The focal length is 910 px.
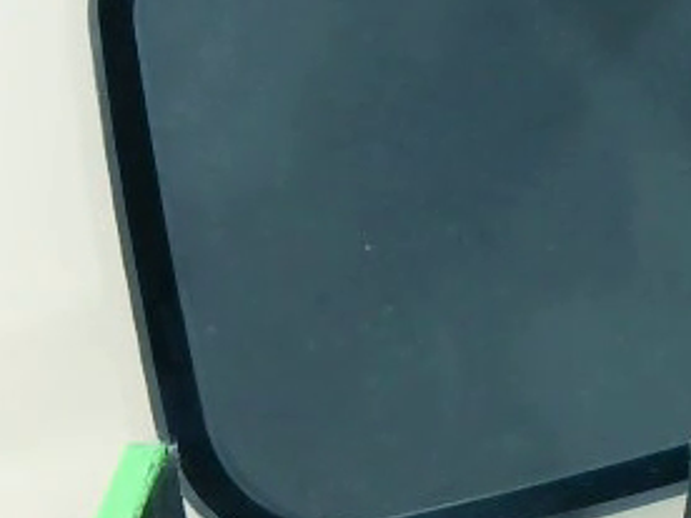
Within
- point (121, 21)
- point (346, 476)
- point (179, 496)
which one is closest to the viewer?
point (179, 496)

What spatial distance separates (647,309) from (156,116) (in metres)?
0.189

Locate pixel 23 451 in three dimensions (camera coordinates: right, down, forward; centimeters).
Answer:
(-12.2, 7.3, 32.3)

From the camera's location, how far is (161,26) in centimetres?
33.3

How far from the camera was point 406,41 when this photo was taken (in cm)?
32.0

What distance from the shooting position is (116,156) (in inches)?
12.43

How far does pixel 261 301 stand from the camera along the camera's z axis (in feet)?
1.032

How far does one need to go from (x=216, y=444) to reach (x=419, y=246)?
0.323 ft

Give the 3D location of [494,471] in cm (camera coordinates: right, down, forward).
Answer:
(4.9, 7.2, 29.6)

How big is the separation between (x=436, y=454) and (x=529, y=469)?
0.032 metres

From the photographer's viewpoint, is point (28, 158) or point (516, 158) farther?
point (28, 158)

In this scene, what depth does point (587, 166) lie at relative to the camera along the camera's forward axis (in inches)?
12.02

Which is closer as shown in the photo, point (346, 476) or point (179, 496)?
point (179, 496)

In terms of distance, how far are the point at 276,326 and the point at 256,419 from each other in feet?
0.108

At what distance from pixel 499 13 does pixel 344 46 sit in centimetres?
5.8

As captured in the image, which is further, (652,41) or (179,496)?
(652,41)

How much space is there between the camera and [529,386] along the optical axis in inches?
11.74

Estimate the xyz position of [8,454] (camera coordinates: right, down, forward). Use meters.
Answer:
(-0.128, 0.074, 0.324)

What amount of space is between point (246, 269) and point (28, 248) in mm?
89

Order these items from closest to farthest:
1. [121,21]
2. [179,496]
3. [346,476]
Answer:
[179,496], [346,476], [121,21]

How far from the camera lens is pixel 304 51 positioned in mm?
324

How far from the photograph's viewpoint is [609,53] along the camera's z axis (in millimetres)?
310

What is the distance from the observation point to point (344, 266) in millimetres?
312
